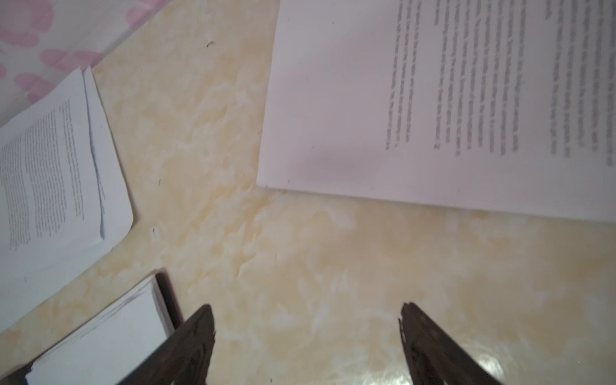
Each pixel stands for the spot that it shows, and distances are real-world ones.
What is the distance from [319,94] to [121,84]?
0.235 m

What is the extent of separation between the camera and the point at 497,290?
13.4 cm

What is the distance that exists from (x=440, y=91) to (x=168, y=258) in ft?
0.872

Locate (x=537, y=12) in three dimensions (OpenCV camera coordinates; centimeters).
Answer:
(15.0, -11.0, 14.0)

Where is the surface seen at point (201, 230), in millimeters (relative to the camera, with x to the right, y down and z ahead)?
(-96, 32, 199)

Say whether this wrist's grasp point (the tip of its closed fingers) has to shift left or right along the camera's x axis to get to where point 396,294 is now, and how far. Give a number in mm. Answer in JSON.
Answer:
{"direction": "right", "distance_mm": 64}

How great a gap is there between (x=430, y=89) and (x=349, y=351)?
0.610 feet

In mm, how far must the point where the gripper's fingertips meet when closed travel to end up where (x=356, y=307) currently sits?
77

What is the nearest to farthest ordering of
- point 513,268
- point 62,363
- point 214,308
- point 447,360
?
point 447,360 < point 513,268 < point 214,308 < point 62,363

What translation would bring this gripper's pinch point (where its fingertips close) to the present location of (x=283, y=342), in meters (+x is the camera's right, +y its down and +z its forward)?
(-0.016, 0.059, 0.075)

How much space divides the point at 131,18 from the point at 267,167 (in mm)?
267

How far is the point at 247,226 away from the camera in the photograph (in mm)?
186

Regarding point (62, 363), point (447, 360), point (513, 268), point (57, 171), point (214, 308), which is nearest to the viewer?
point (447, 360)

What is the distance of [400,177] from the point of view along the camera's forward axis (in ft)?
0.507

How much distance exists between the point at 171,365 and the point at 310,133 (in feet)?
0.501

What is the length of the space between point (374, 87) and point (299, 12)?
0.095 m

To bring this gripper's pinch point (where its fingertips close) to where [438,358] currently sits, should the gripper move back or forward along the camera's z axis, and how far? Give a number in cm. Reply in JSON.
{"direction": "back", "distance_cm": 2.7}

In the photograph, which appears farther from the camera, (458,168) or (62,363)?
(62,363)

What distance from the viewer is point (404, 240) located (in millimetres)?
151

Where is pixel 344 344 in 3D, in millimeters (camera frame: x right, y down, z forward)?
(28, 102, 156)

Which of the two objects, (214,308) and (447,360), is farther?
(214,308)

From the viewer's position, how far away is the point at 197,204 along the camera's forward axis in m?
0.203

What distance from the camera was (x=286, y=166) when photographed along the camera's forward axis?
180 mm

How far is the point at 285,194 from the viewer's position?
178mm

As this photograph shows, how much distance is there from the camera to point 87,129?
254mm

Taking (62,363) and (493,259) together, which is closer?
(493,259)

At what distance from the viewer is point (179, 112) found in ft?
0.715
